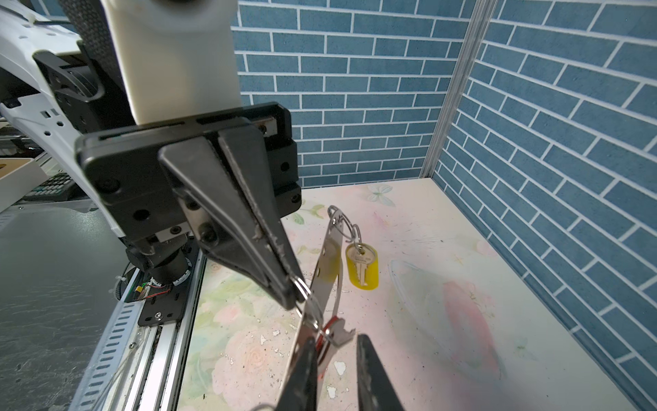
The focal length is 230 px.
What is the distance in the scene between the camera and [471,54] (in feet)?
2.066

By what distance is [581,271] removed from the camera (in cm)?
45.1

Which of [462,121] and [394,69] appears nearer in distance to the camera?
[394,69]

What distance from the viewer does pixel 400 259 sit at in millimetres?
558

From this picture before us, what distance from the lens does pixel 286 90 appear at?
59.8 centimetres

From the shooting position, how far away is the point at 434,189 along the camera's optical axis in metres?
0.778

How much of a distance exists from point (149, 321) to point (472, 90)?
91.3 cm

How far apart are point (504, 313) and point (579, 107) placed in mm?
394

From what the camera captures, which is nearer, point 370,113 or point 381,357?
point 381,357

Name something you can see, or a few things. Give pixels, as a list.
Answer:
- red-tagged key (334, 329)
- yellow-tagged key (363, 266)

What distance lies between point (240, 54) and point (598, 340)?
36.02 inches

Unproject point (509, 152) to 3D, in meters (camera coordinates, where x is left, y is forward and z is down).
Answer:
(-0.428, 0.568, -0.145)

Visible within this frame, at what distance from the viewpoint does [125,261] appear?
0.498 metres

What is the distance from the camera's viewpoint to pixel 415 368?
396 millimetres

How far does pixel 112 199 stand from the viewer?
3.52 inches

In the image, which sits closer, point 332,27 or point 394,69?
point 332,27

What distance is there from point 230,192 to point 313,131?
0.636 metres

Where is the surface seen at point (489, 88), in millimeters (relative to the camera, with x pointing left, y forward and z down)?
(-405, 603, -308)
